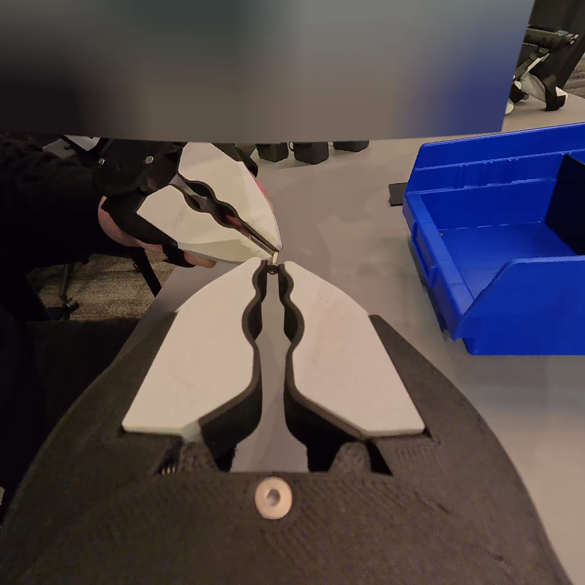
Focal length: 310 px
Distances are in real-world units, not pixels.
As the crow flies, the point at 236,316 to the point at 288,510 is 54 mm.
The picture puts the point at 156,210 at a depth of 181 mm.
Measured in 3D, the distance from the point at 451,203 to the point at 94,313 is 1614 mm.
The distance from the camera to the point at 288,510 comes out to 51 mm.
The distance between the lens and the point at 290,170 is 631 mm.
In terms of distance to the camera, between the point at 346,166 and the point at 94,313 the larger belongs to the point at 94,313.
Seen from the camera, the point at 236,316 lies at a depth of 94 mm.
